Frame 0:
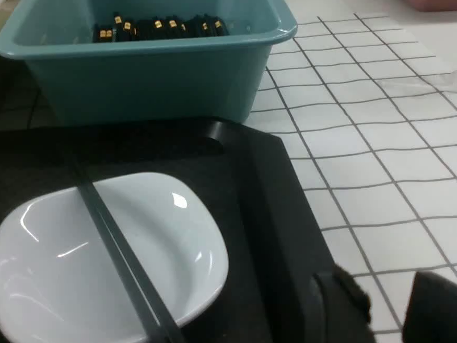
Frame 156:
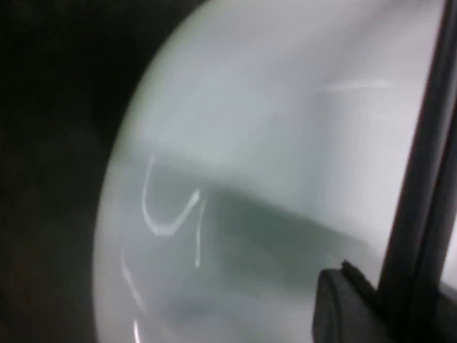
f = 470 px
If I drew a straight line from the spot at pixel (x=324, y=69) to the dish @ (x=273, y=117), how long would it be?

0.015 m.

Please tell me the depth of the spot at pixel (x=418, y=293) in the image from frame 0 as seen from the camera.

0.102 m.

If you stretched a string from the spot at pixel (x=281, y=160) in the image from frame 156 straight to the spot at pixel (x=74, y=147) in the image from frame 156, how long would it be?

0.058 m.

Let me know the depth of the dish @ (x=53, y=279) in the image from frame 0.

0.259 m.

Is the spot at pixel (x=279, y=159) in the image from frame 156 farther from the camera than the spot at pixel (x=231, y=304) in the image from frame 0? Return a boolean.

False

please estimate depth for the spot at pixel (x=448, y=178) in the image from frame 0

0.362 m.

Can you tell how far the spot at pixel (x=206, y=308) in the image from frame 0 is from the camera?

0.238 m.

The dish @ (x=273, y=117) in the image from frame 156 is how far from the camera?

0.113 m.

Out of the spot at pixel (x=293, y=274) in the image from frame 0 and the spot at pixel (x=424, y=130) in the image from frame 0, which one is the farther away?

The spot at pixel (x=424, y=130) in the image from frame 0.

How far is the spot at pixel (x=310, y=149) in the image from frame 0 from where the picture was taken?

0.400 m.

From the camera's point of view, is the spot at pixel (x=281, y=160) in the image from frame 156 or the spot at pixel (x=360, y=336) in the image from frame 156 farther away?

The spot at pixel (x=281, y=160) in the image from frame 156.

